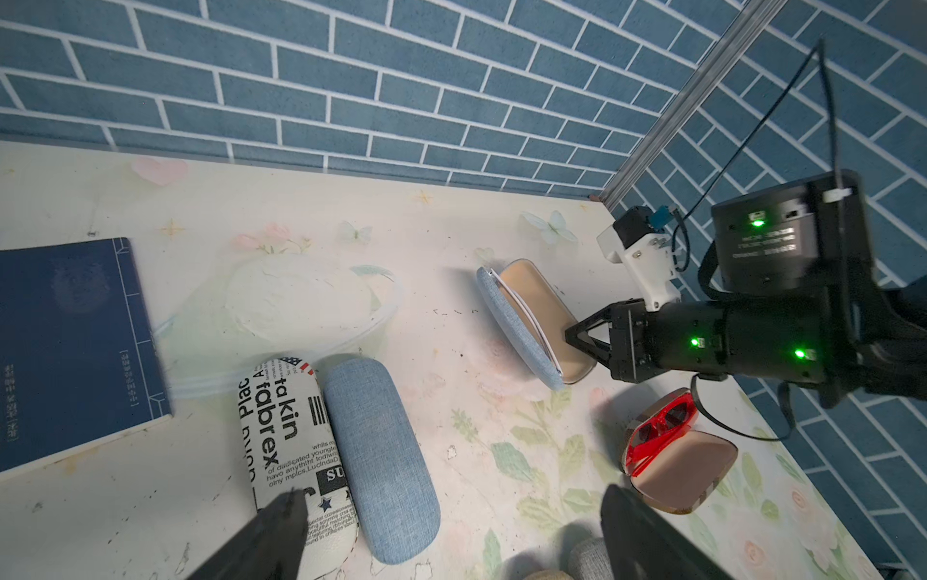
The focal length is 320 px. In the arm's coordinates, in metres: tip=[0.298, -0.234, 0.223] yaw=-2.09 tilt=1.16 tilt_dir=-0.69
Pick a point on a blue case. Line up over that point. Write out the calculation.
Blue case: pixel (391, 486)
Going straight down, the gripper lands at: (355, 546)
Offset right in the picture ≈ 0.016 m
Offset up in the picture ≈ 0.033 m
Picture right, in the arm's axes = (cos(yaw), sin(yaw)) = (cos(-2.09), sin(-2.09)) = (-0.496, -0.868)
Picture up, in the arm's axes = (-sin(yaw), cos(yaw)) = (0.868, -0.496)
Move = offset right × picture right + offset up × picture up = 0.016 × (-0.496, -0.868) + 0.033 × (0.868, -0.496) = (0.021, -0.030) m
New position = tip + move = (0.298, -0.234) + (0.021, -0.030) = (0.319, -0.264) m
Distance to move = √(0.021² + (-0.030)²) = 0.037 m
Lined up to begin with (within 0.02 m)? 0.037 ≥ 0.02, so no
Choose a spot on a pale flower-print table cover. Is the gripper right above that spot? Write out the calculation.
Pale flower-print table cover: pixel (130, 510)
Going straight down, the gripper lands at: (355, 546)
Offset right in the picture ≈ -0.154 m
Offset up in the picture ≈ 0.016 m
Picture right, in the arm's axes = (cos(yaw), sin(yaw)) = (cos(-2.09), sin(-2.09)) = (-0.496, -0.868)
Picture up, in the arm's axes = (-sin(yaw), cos(yaw)) = (0.868, -0.496)
Move = offset right × picture right + offset up × picture up = -0.154 × (-0.496, -0.868) + 0.016 × (0.868, -0.496) = (0.090, 0.126) m
New position = tip + move = (0.298, -0.234) + (0.090, 0.126) = (0.388, -0.108) m
Distance to move = √(0.090² + 0.126²) = 0.155 m
Lined up (within 0.02 m)? 0.155 ≥ 0.02, so no
